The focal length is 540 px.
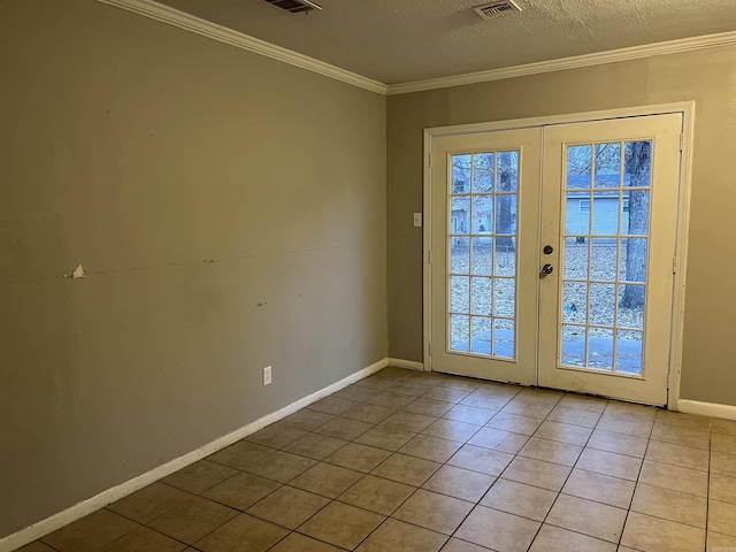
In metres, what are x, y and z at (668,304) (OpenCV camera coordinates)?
(1.99, 0.19, 3.58)

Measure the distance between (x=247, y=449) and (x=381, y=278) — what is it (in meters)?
1.95

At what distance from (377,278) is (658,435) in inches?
91.3

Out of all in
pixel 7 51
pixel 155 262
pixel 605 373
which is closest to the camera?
pixel 7 51

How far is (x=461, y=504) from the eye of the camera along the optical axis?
250 cm

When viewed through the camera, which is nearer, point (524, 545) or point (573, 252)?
point (524, 545)

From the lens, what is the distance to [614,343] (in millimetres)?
3779

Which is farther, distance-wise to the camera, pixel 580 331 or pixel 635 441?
pixel 580 331

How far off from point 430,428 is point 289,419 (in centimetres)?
94

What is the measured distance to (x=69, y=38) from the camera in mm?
2326

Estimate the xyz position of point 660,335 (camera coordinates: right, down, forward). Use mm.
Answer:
(1961, 397, 3623)

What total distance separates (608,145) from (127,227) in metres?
3.05

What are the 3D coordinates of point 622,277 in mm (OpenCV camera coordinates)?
(1745, 12, 3703)

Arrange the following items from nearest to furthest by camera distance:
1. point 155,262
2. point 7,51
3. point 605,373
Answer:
point 7,51, point 155,262, point 605,373

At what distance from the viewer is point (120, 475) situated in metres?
2.62

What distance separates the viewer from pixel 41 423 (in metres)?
2.31

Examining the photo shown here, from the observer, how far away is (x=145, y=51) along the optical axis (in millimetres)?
2633

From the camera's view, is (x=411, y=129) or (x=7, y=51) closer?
(x=7, y=51)

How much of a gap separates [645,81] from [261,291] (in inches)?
111

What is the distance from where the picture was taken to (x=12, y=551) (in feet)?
7.22

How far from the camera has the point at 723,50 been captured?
3.27 m

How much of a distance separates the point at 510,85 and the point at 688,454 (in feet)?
8.75

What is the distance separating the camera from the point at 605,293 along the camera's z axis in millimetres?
3768
